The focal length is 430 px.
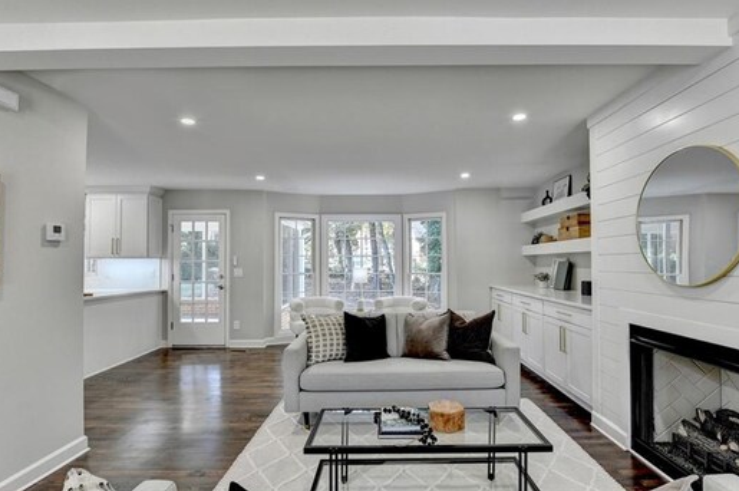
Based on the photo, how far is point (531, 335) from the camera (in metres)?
4.69

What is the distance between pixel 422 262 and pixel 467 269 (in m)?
0.82

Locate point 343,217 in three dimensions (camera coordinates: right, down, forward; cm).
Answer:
(-42, -46, 712)

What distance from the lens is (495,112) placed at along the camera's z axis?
3.22 metres

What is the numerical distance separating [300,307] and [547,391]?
3.22 m

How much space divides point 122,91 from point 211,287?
4119mm

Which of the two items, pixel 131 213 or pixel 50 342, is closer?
pixel 50 342

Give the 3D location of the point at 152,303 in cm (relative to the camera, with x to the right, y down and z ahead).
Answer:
(-314, 85, 630)

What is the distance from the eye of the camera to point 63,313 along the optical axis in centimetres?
286

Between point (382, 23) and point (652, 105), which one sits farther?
point (652, 105)

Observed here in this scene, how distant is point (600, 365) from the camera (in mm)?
3103

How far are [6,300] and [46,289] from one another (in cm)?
29

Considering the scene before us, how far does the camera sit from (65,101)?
9.69ft

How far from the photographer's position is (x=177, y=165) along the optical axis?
492 centimetres

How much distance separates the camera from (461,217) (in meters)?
6.43

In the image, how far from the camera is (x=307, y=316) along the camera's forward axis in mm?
3711

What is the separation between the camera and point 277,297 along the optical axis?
6736mm

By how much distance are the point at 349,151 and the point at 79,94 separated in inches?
88.2

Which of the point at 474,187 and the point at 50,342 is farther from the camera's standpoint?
the point at 474,187

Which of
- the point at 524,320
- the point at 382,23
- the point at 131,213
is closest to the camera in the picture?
the point at 382,23

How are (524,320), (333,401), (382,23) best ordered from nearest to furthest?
(382,23), (333,401), (524,320)

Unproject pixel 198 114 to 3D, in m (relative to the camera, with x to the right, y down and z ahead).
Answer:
(-1.27, -0.98, 3.28)

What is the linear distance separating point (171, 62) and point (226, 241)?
15.0 ft
